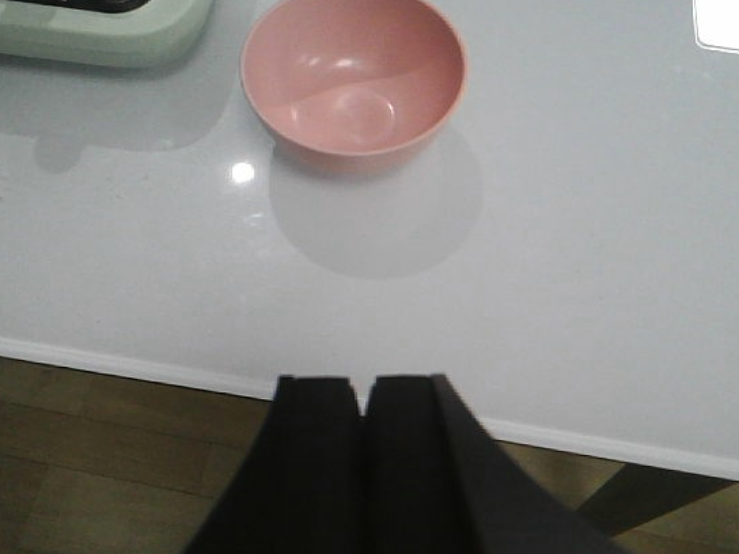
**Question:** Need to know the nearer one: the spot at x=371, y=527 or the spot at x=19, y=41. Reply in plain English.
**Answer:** Going with the spot at x=371, y=527.

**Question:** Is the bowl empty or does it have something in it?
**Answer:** It's empty.

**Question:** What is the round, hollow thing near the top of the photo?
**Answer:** It is a bowl.

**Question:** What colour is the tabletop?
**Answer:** The tabletop is white.

